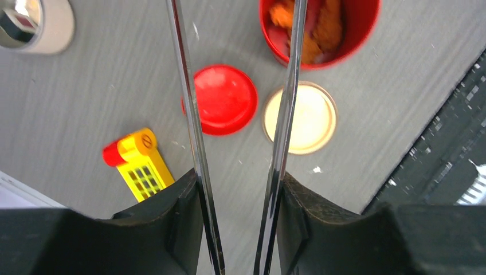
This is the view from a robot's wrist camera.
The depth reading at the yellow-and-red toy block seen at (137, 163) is 40.2 cm.
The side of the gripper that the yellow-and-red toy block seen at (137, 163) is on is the left.
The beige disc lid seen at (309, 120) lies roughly 25.7 cm from the fingertips.
